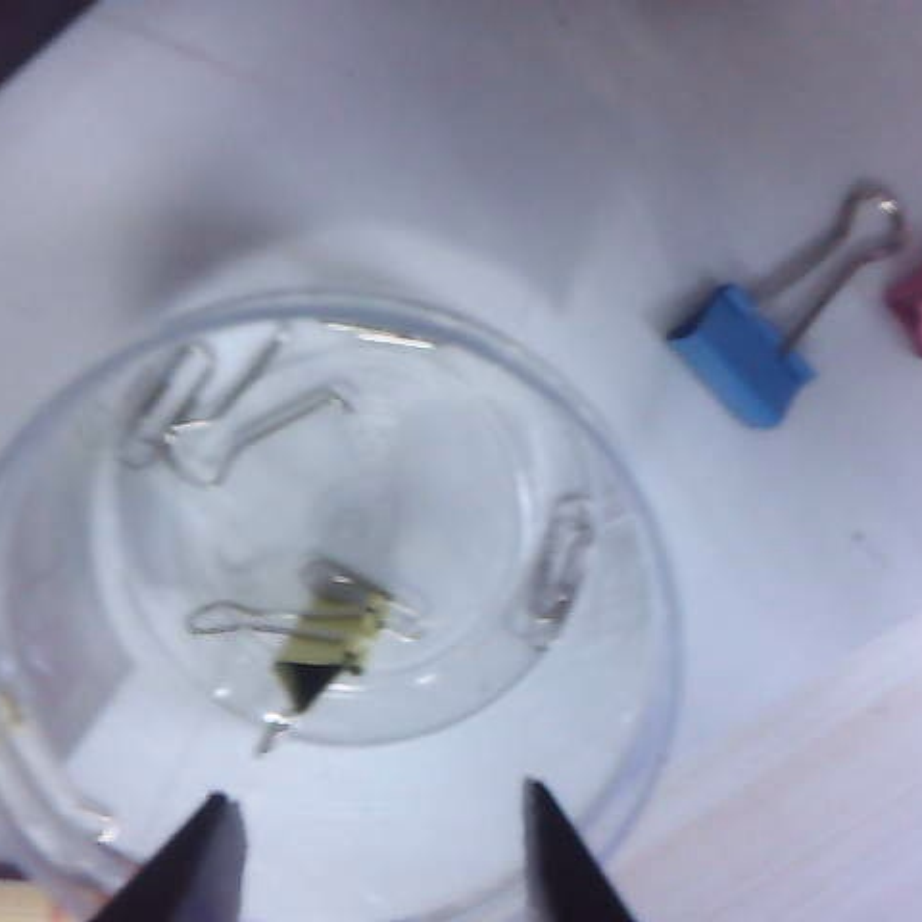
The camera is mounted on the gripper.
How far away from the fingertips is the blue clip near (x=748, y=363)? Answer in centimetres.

It's 11.1 cm.

